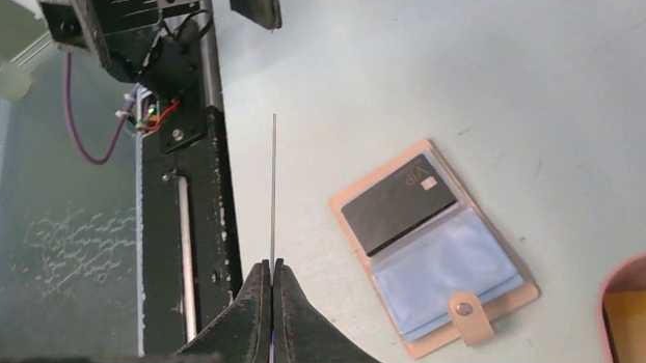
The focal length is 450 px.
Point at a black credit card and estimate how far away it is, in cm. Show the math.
Location: (411, 196)
Edges: (353, 232), (440, 177)
Apparent size = √((440 − 353)² + (232 − 177)²) = 103 px
Real size ≈ 8.5 cm
Depth = focal length × real size ÷ apparent size = 450 × 8.5 ÷ 103 = 37.1 cm
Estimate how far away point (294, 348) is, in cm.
8.1
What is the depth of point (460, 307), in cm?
30.9
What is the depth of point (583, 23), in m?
0.36
